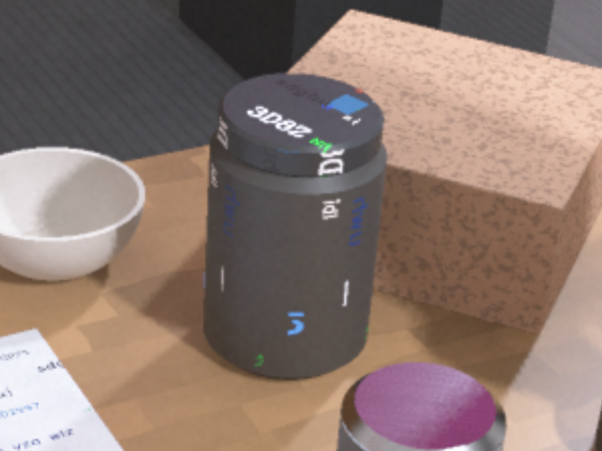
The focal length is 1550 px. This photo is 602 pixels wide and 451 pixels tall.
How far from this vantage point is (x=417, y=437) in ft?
1.552

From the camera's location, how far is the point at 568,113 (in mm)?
806

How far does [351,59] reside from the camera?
0.843 metres

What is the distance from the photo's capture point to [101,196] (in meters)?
0.806

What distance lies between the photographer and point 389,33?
87.5 cm

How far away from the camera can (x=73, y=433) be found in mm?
673

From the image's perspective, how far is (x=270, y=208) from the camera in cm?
66.2
